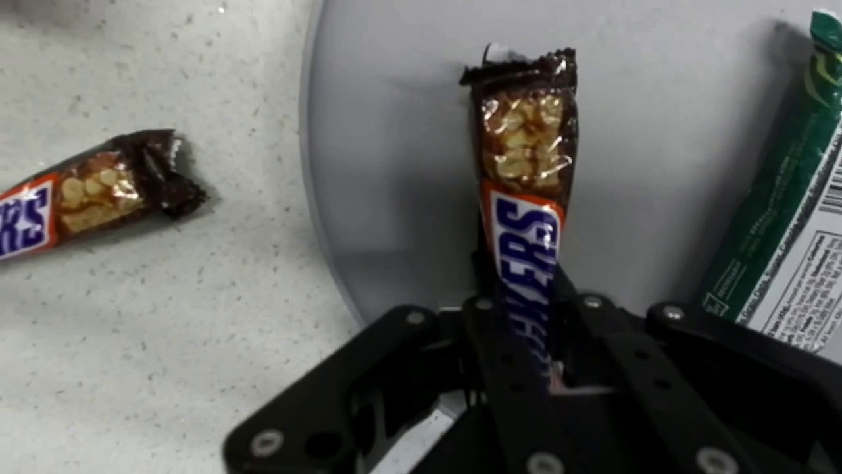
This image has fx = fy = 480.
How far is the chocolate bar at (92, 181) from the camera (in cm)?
16.0
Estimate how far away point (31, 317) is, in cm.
20.3
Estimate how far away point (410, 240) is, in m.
0.179
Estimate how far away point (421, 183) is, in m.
0.173
